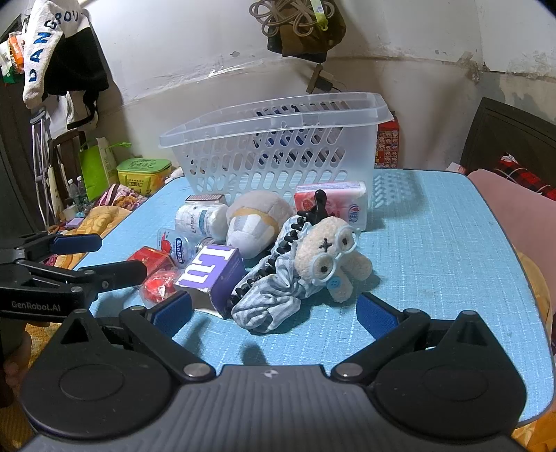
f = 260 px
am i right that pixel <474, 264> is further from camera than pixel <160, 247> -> Nope.
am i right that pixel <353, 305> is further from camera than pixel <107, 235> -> Nope.
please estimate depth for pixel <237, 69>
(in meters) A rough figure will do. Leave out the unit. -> 0.94
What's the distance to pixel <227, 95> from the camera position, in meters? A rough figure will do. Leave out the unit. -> 1.01
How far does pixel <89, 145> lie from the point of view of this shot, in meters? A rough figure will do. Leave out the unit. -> 1.01
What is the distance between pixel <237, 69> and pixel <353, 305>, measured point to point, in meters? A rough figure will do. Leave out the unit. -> 1.08
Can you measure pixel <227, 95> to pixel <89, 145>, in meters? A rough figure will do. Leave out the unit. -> 0.74
